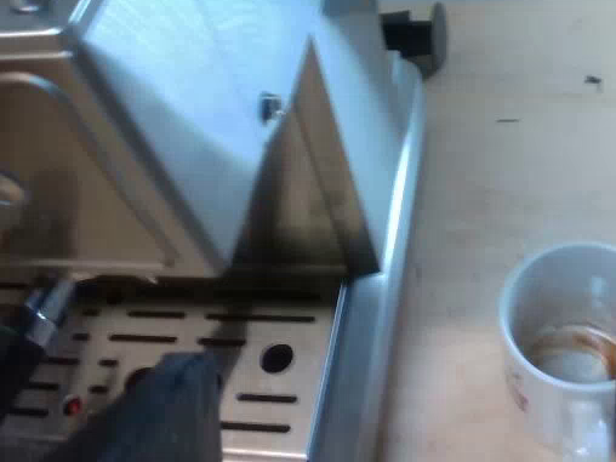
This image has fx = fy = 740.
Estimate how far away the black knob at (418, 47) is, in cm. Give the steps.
Physical size ≈ 4.6 cm
Opposite edges: (413, 20), (424, 78)
Size in pixels = sqrt((424 - 413)^2 + (78 - 20)^2) = 59 px
Distance = focal length * physical size / size in pixels = 740 * 4.6 / 59 = 57.7 cm
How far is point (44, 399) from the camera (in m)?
0.417
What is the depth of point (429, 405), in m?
0.439
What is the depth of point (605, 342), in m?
0.427
